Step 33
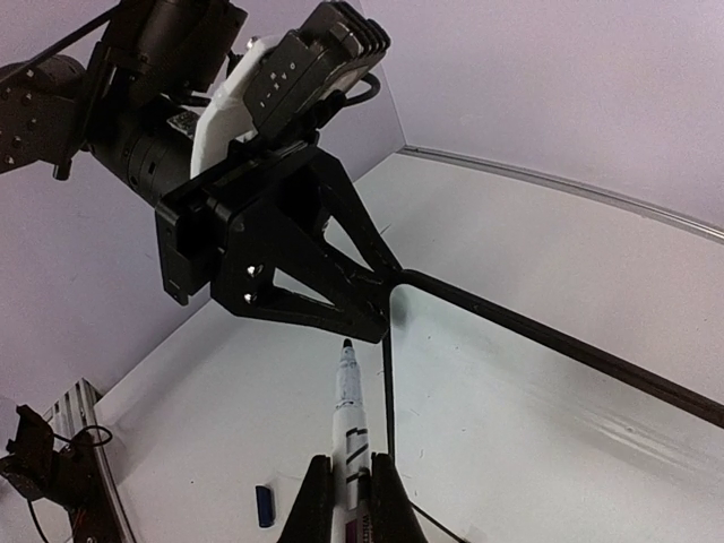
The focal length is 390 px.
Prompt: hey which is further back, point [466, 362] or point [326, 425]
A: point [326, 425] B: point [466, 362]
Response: A

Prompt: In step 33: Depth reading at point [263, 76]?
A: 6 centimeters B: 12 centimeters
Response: B

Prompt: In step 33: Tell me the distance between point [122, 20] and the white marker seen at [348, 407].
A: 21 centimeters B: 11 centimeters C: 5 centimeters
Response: A

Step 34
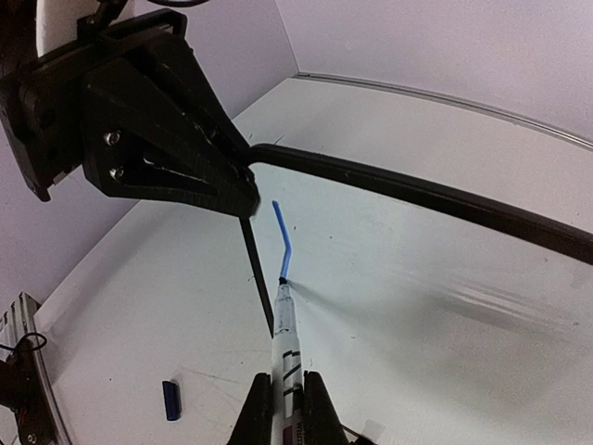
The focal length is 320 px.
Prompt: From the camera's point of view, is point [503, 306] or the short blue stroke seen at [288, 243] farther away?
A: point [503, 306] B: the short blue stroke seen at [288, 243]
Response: B

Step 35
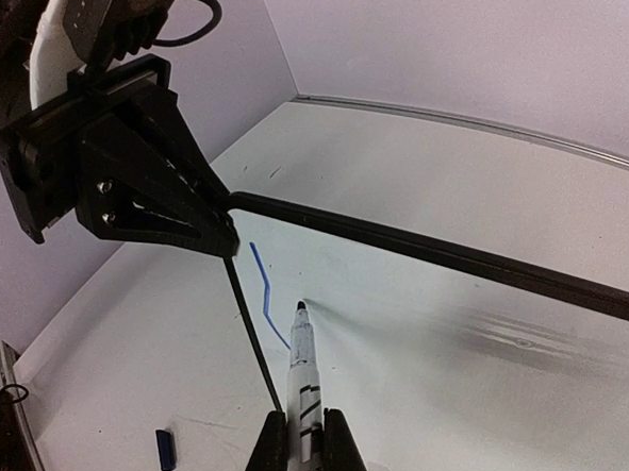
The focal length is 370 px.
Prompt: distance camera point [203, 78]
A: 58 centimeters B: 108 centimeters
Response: A

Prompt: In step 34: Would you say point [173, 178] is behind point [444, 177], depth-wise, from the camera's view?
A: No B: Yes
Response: A

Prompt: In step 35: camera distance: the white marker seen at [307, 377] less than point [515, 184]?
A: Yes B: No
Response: A

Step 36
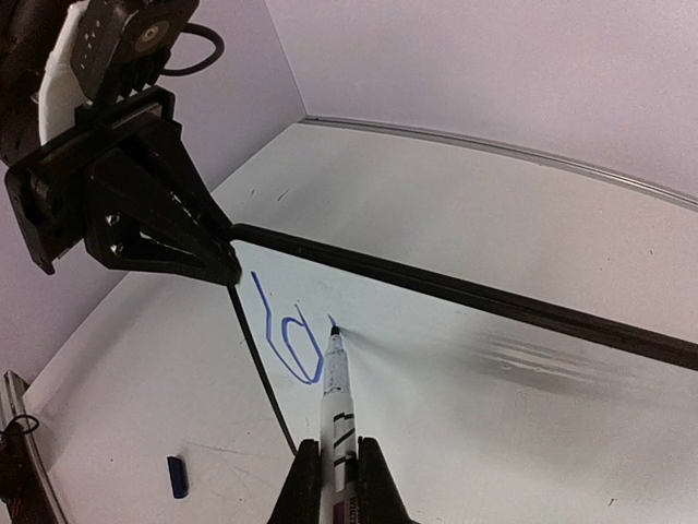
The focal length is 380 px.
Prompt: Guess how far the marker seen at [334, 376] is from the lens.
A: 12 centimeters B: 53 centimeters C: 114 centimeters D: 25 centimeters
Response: A

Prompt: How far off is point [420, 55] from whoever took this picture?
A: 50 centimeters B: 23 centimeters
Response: A

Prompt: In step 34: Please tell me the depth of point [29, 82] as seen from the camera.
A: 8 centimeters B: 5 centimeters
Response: A

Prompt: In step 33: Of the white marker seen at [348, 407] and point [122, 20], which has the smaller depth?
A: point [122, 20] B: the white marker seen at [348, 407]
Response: B

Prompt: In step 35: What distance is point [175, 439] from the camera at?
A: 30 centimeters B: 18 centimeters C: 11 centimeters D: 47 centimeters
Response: A

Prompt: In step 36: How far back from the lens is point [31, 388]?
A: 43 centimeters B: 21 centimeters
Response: A

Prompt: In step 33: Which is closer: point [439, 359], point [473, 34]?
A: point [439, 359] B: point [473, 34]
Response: A

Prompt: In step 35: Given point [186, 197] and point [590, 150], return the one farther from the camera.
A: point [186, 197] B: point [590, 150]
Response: B

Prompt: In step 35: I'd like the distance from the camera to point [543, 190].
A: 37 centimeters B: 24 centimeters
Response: A

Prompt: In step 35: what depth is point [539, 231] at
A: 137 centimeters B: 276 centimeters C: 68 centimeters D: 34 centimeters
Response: D

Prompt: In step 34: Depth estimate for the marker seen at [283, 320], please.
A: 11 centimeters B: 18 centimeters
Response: A

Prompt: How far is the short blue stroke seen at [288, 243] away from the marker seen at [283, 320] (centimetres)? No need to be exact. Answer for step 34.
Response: 3 centimeters

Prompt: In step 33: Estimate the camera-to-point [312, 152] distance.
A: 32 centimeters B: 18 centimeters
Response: B

